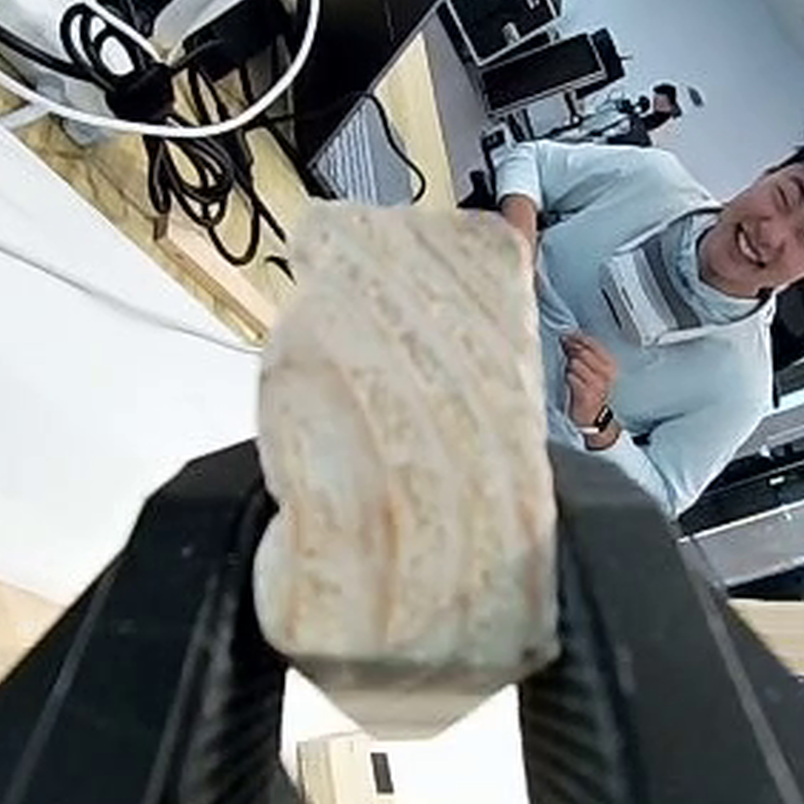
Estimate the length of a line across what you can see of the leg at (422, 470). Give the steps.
Actual span ~ 2.4 cm
Endpoints: (263, 470), (551, 470)
Apparent span = 551 - 263 = 288 px
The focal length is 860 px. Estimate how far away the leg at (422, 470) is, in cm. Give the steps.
Distance = focal length * actual span / apparent span = 860 * 2.4 / 288 = 7.2 cm
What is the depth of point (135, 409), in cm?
40.9
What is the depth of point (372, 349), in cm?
7.5
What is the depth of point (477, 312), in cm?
7.6
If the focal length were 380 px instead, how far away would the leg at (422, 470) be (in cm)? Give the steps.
Distance = focal length * actual span / apparent span = 380 * 2.4 / 288 = 3.2 cm
